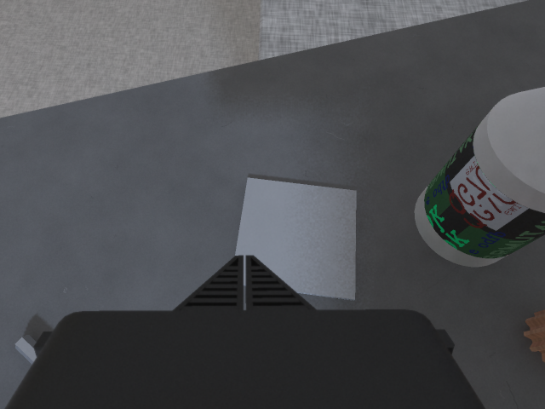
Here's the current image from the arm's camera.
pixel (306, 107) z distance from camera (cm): 27.9
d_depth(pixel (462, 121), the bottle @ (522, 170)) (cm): 12.0
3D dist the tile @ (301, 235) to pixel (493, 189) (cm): 10.0
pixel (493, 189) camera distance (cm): 17.5
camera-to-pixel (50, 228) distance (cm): 22.4
